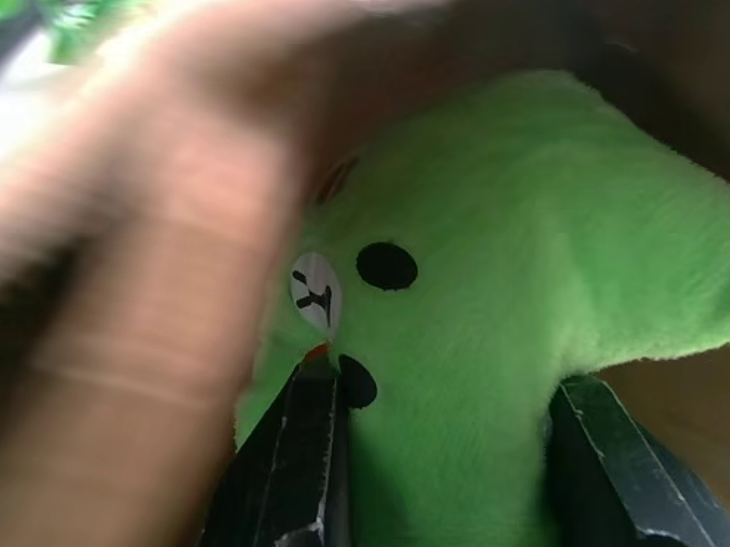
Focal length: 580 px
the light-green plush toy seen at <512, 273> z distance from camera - 0.074m
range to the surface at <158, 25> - 0.087m
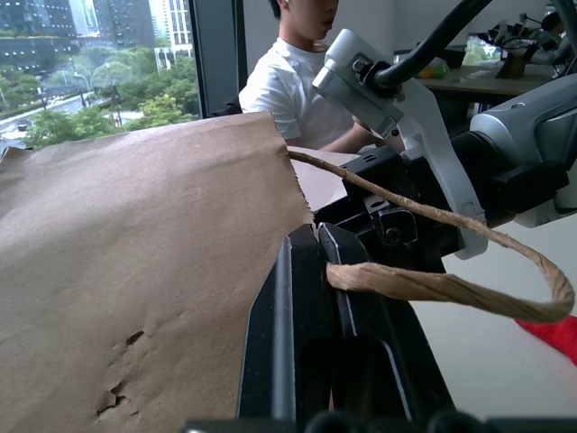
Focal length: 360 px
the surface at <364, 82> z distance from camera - 0.136m
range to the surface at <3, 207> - 0.145m
